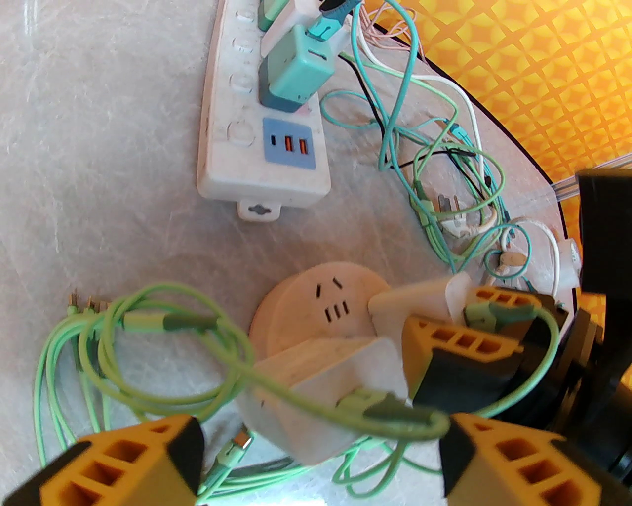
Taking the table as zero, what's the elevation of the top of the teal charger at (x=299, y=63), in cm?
7.7
